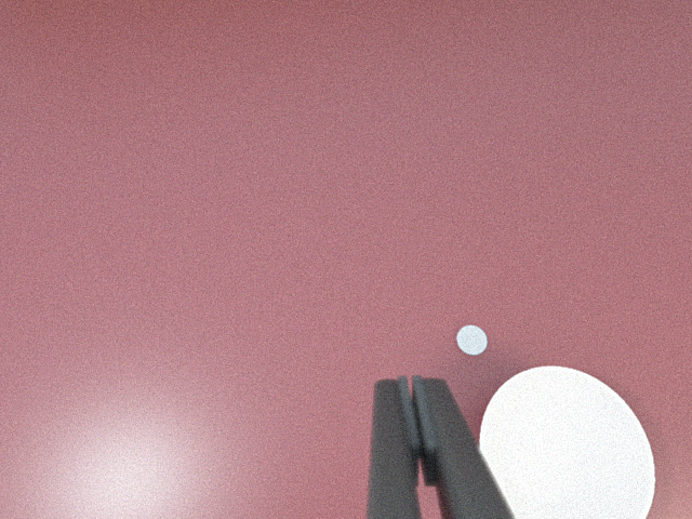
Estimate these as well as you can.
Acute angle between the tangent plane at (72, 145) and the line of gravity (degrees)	90
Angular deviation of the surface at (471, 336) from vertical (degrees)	90
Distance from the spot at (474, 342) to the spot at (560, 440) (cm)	7.0
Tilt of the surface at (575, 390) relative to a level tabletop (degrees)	56
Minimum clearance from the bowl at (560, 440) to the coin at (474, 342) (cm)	3.1
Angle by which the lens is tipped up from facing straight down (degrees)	24
